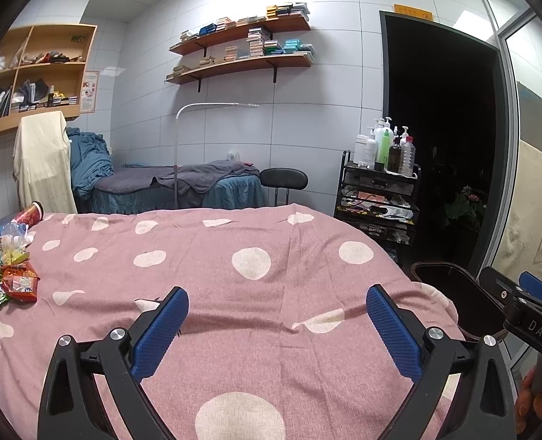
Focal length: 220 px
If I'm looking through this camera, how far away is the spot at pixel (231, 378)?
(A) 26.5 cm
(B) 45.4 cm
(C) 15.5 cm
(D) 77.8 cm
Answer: (C)
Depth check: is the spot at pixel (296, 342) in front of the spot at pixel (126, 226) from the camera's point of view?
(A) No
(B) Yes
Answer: (B)
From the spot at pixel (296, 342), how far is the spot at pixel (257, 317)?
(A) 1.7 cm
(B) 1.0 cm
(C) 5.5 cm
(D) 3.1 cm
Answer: (C)
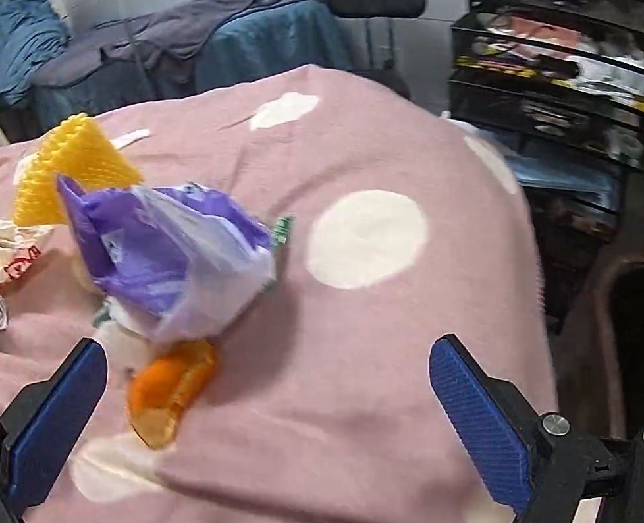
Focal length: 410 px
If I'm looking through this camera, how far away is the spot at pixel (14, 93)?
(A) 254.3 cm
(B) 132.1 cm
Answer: (B)
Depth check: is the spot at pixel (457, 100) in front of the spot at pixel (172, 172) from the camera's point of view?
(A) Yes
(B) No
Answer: (B)
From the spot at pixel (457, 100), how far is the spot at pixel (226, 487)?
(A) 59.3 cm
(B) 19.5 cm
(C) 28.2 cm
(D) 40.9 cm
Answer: (A)
